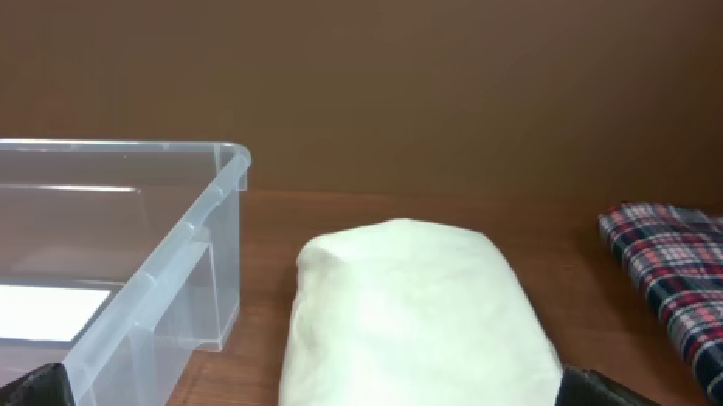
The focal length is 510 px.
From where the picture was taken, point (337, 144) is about 61.0cm away.
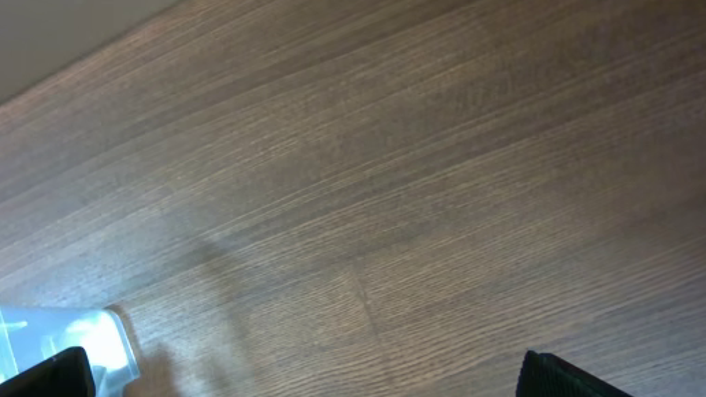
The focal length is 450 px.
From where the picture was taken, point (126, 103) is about 39.7cm away.
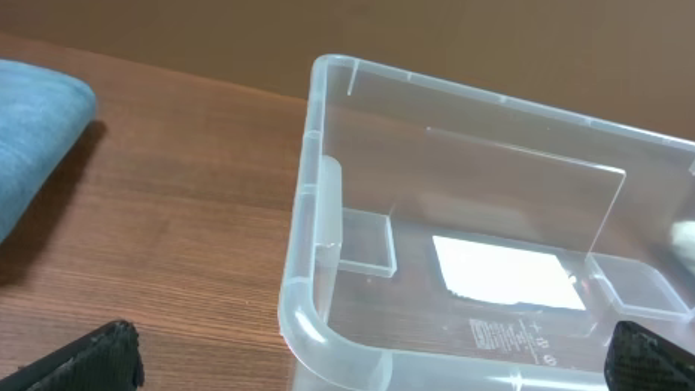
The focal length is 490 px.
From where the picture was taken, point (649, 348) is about 8.0cm away.
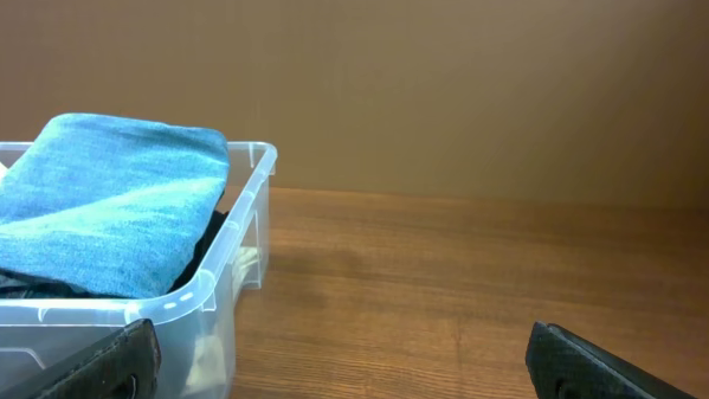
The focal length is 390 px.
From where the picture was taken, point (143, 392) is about 8.7cm away.
